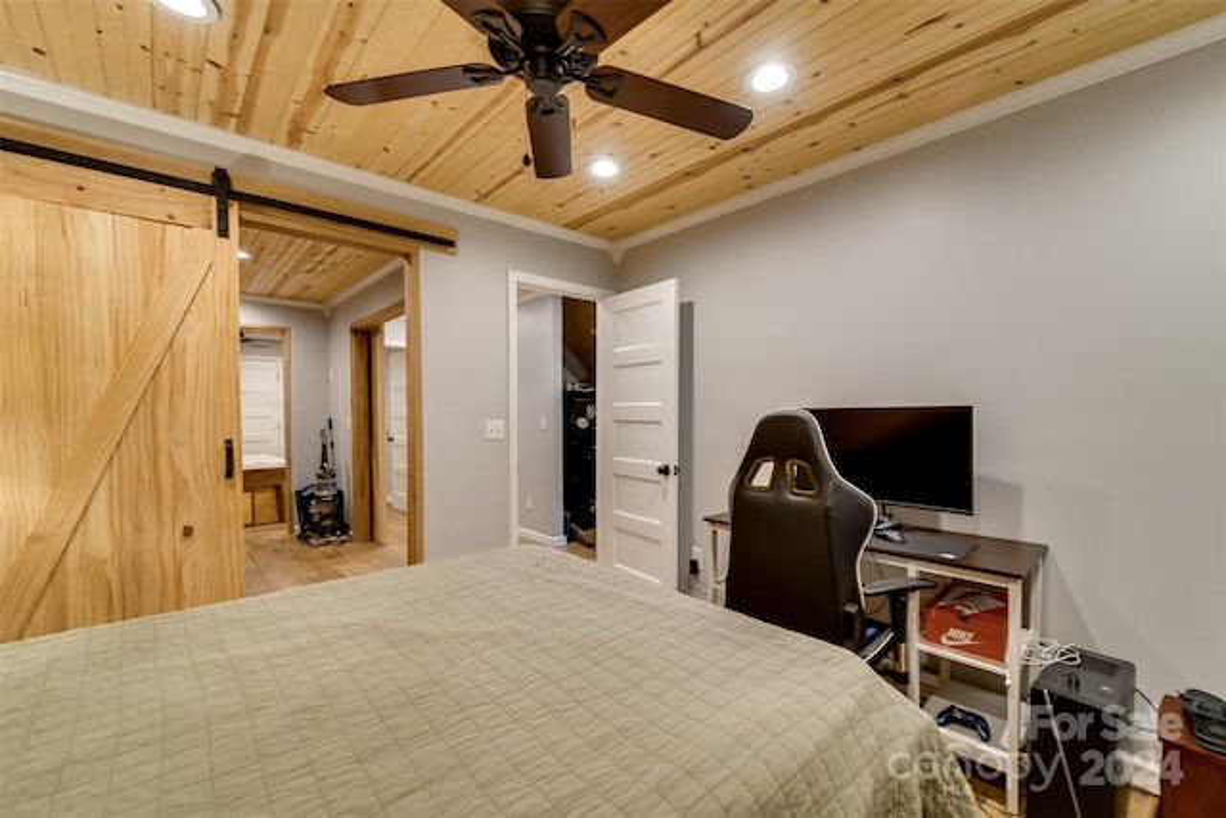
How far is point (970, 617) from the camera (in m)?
1.905
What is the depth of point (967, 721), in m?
1.958
